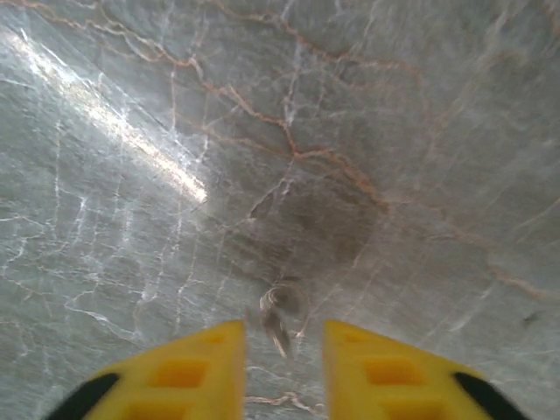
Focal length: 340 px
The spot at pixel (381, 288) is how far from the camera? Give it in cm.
10.8 cm.
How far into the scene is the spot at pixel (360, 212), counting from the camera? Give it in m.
0.096 m.
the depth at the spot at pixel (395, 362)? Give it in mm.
72 mm.
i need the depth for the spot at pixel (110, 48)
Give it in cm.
7.9 cm.
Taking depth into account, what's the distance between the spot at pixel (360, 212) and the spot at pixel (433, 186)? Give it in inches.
0.8 in.
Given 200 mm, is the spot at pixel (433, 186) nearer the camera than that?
Yes.
